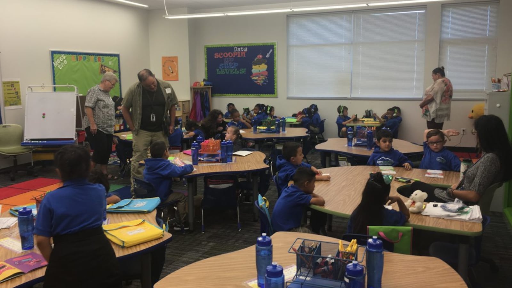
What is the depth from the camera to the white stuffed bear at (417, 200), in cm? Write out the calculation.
Edge pixels: (416, 189), (416, 213)
Real size across the view ≈ 16.2 cm
Size in pixels = 213 - 189 = 24 px
Focal length ≈ 420 px
Distance = focal length × real size / size in pixels = 420 × 16.2 / 24 = 283.5 cm
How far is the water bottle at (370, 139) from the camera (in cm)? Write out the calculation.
Edge pixels: (369, 129), (370, 149)
Real size across the view ≈ 25.4 cm
Size in pixels = √((370 - 369)² + (149 - 129)²) = 20 px
Distance = focal length × real size / size in pixels = 420 × 25.4 / 20 = 533.4 cm
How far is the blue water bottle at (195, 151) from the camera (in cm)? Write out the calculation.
Edge pixels: (195, 140), (195, 165)
Real size across the view ≈ 26.9 cm
Size in pixels = 165 - 140 = 25 px
Distance = focal length × real size / size in pixels = 420 × 26.9 / 25 = 451.9 cm
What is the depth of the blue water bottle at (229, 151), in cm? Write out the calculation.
Edge pixels: (229, 140), (229, 162)
Real size across the view ≈ 24.7 cm
Size in pixels = 162 - 140 = 22 px
Distance = focal length × real size / size in pixels = 420 × 24.7 / 22 = 471.5 cm
